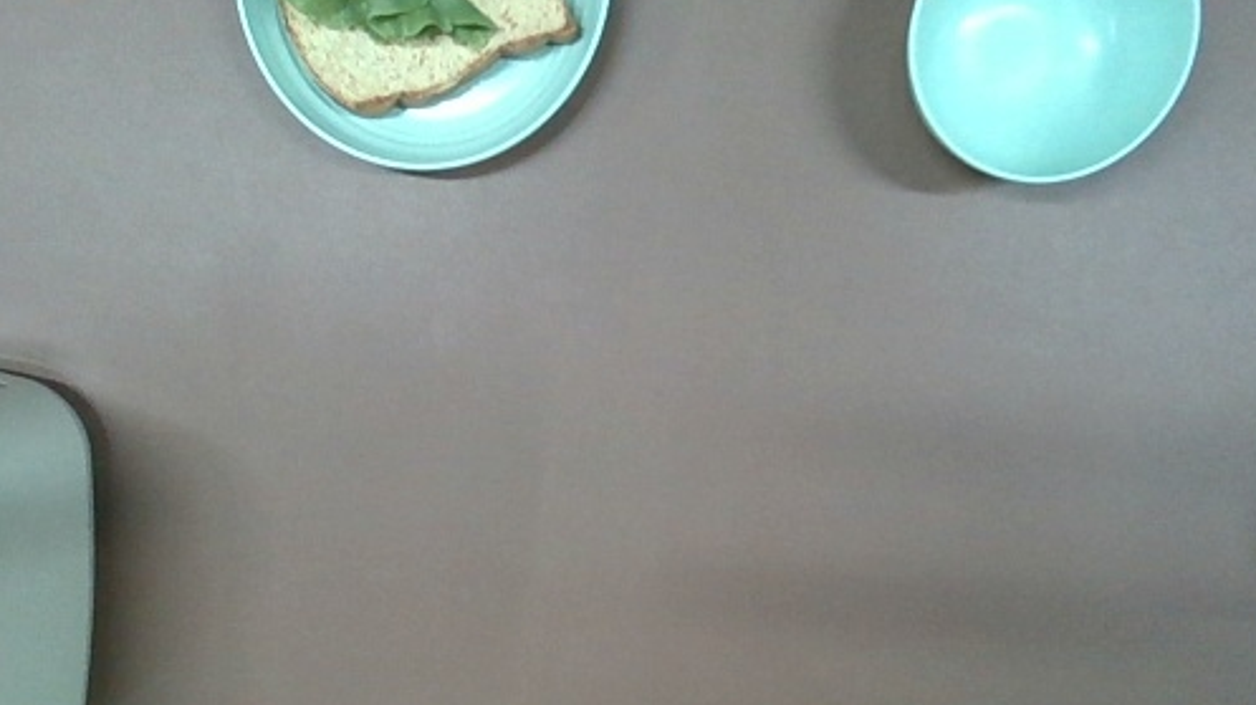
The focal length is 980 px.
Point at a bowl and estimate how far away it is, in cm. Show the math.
Position in the image: (1057, 8)
Edge pixels: (911, 34), (1199, 34)
Apparent size = 1199 - 911 = 288 px
Actual size ≈ 13.4 cm
Depth = focal length · actual size / apparent size = 980 · 13.4 / 288 = 45.6 cm
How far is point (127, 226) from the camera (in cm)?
57.1
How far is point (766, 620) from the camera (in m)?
0.598
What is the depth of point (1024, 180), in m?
0.481
